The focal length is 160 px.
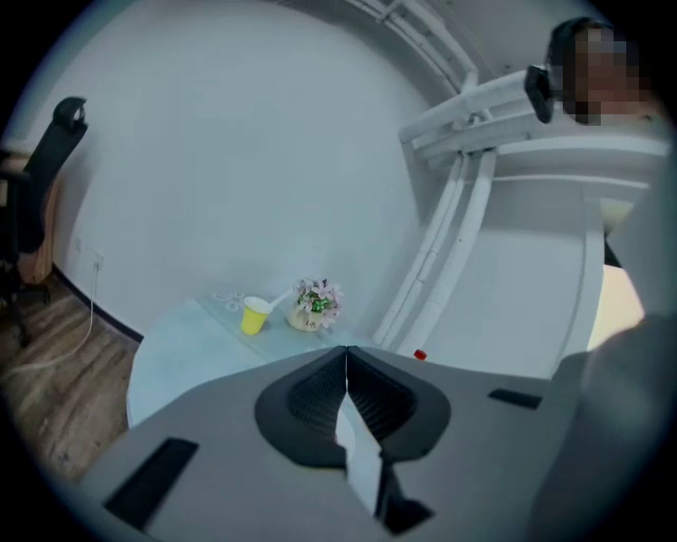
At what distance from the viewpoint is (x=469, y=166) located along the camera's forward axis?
2.341 ft

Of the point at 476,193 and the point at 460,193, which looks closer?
the point at 476,193

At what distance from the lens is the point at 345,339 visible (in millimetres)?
608

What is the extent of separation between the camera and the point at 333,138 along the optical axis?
29.84 inches

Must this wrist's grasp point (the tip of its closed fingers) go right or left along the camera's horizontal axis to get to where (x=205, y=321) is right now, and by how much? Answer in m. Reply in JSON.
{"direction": "left", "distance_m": 0.322}

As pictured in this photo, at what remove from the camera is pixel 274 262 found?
794mm

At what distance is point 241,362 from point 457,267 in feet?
2.638

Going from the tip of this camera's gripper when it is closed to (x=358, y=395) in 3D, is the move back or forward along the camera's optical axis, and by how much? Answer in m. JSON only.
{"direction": "back", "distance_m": 0.019}

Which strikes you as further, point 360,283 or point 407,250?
point 407,250

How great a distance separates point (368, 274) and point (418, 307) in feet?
1.353

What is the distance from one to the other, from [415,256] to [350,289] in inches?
23.55

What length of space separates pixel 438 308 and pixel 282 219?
2.749ft

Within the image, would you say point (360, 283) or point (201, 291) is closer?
point (201, 291)

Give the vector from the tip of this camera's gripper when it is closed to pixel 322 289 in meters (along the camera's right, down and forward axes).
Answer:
(-0.066, 0.007, 0.379)

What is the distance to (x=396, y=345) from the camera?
691mm

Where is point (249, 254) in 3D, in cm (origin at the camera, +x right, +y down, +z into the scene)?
(-45.9, -7.7, 73.4)

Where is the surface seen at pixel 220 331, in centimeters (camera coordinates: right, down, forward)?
(-27.3, 14.1, 30.0)

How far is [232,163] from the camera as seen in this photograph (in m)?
0.601

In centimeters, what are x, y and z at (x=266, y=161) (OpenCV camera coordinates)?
(-37.2, -54.2, 66.3)

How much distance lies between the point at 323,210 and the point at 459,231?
697 millimetres

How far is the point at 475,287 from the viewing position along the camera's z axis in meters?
0.660

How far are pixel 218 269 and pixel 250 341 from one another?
55.4 centimetres

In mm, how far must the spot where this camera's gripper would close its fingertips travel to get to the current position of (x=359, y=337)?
649

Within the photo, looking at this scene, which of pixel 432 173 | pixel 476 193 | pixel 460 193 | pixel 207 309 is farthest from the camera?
pixel 432 173

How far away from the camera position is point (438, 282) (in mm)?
636

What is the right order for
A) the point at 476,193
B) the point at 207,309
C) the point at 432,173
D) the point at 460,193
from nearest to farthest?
1. the point at 207,309
2. the point at 476,193
3. the point at 460,193
4. the point at 432,173

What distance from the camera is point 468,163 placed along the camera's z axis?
0.713 metres
